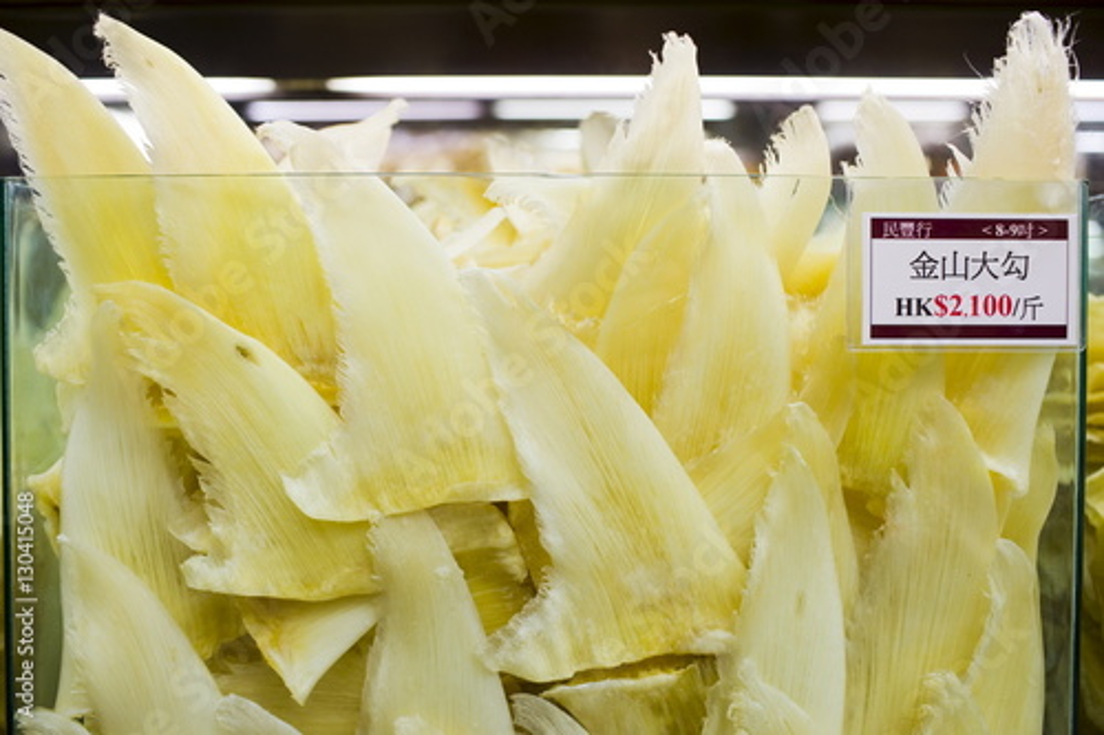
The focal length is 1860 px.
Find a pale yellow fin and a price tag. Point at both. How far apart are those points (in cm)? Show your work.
Pale yellow fin: at (599, 510), depth: about 91.7 cm
Price tag: at (970, 281), depth: about 97.5 cm
Difference in the image plane: about 22.7 cm
Depth difference = 97.5 - 91.7 = 5.8 cm
Distance = sqrt(difference in the image plane^2 + depth difference^2) = sqrt(22.7^2 + 5.8^2) = 23.4 cm
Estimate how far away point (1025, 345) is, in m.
0.979
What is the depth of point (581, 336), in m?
0.954
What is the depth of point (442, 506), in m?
0.934
